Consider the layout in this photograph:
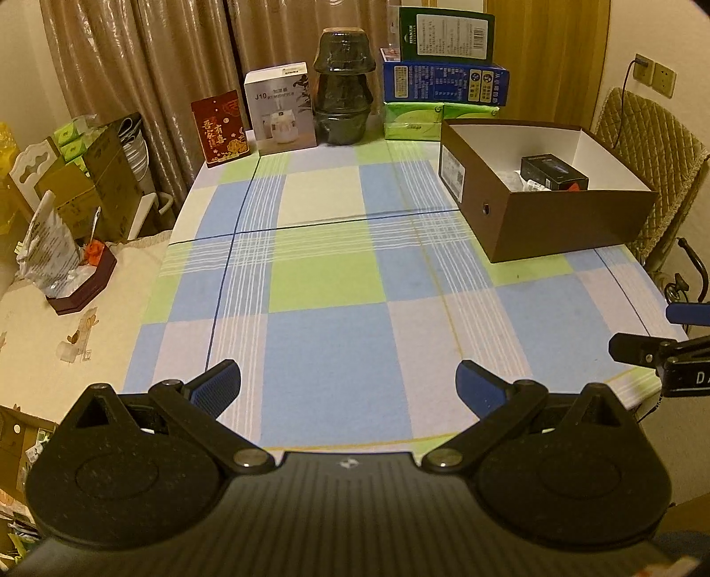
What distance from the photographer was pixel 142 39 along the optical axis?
1.030 meters

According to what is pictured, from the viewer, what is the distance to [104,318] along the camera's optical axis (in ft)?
2.515

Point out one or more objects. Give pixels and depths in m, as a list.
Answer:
- white humidifier carton (279, 109): 0.620 m
- desk (337, 275): 0.439 m
- blue box (443, 84): 0.589 m
- green box (446, 32): 0.504 m
- red card (220, 127): 0.618 m

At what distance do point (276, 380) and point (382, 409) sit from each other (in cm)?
11.7

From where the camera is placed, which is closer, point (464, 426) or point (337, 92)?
point (464, 426)

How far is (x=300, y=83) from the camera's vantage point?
0.584m

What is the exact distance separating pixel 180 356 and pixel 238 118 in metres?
0.515

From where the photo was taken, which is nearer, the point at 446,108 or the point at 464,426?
the point at 464,426

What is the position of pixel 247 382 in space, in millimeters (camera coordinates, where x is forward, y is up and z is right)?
(338, -109, -110)

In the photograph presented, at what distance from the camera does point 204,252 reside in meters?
0.493

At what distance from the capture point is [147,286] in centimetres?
83.5

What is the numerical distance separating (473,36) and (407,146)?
298mm

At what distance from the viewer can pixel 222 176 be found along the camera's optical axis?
65.1cm

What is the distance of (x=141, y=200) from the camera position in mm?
1293

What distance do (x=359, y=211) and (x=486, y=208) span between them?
20.5 cm

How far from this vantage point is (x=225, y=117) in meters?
0.607

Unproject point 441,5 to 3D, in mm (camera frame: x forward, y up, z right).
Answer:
(795, 938, 316)

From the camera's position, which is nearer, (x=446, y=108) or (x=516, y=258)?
(x=516, y=258)
